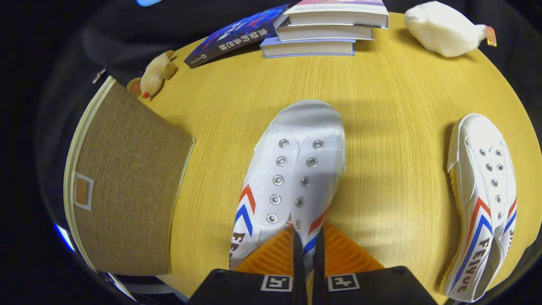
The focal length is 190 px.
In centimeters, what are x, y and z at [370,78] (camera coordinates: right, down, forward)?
(13.7, -12.4, 21.9)

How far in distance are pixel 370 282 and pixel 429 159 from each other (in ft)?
0.542

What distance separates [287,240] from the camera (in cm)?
11.8

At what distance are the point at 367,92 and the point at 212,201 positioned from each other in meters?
0.260

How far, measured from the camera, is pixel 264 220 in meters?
0.145

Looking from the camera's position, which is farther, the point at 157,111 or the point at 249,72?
the point at 157,111

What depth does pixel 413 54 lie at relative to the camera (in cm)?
21.2

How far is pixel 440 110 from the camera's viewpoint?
158 millimetres

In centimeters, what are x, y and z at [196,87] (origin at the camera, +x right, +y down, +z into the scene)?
(-17.6, -16.3, 37.2)

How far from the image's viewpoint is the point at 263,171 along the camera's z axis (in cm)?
16.6

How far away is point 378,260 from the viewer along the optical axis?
0.409 feet

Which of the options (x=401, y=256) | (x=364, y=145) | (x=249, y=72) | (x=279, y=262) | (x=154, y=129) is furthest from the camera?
(x=249, y=72)

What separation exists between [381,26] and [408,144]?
0.207 m

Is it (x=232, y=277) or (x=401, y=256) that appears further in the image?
(x=401, y=256)

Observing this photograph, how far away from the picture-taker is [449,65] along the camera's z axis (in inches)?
6.81

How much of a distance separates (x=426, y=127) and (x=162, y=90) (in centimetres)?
60.9

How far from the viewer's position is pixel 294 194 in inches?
5.75

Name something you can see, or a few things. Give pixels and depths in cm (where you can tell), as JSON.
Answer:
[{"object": "small tan toy", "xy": [155, 74]}, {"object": "white plush toy", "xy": [441, 29]}, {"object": "brown fabric storage box", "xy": [124, 179]}, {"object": "dark blue book", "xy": [235, 35], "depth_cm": 30.4}, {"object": "white canvas shoe", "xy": [294, 168], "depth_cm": 15.8}, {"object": "wooden table", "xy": [396, 89], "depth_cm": 19.6}]
